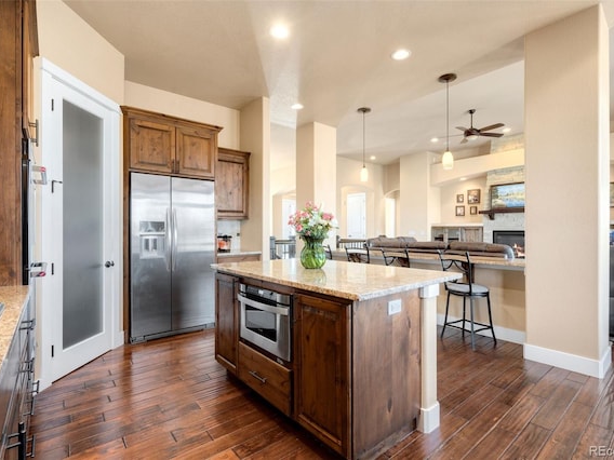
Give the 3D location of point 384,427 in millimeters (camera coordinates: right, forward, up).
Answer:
(427, 1769, -1088)

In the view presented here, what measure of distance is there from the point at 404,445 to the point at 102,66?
4127 millimetres

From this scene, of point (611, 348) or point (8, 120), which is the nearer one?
point (8, 120)

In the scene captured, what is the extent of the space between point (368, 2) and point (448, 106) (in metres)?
3.43

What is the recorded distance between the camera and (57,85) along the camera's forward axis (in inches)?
108

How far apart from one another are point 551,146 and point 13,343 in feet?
12.5

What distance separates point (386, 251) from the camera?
4.33 m

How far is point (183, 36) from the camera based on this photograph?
315 centimetres

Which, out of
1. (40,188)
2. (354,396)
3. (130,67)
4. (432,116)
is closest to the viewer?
(354,396)

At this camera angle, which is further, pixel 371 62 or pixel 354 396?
pixel 371 62

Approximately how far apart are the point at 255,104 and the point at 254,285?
330 centimetres

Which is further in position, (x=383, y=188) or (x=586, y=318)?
(x=383, y=188)

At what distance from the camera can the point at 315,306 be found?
180 centimetres

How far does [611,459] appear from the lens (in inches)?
66.4

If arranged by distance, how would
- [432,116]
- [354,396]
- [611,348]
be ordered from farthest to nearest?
[432,116] > [611,348] > [354,396]

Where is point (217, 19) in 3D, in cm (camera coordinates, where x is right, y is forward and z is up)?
(-80, 290, 188)

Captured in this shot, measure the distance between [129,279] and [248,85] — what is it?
2756 millimetres

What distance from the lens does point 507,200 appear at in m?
7.39

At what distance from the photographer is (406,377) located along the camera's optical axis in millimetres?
1896

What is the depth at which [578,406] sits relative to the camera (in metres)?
2.20

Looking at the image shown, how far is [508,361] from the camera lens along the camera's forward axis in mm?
2975

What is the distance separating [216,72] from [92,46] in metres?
1.23

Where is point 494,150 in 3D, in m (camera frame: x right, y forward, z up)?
(4.57, 7.75, 1.93)
